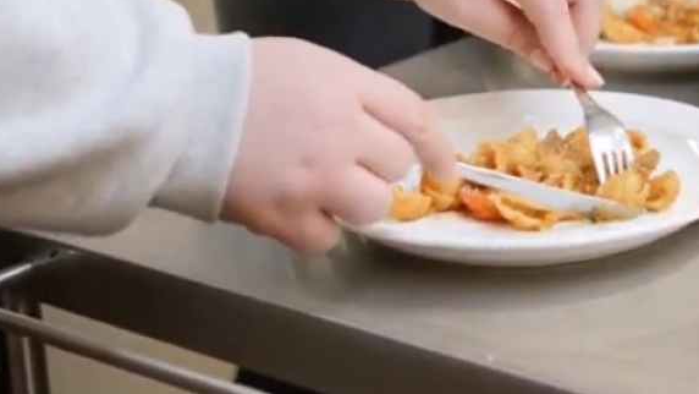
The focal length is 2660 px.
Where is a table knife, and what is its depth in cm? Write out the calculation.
Location: (545, 195)
Edges: (457, 171), (638, 215)
Span in the image = √((638 − 457)² + (215 − 171)²) = 186 px
Real span ≈ 11.4 cm
Depth = focal length × real span / span in the image = 2660 × 11.4 / 186 = 163.0 cm
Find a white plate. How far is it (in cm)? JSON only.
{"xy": [665, 127], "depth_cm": 177.2}
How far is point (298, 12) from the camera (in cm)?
230.2
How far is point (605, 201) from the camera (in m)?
1.627
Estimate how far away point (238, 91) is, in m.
1.450
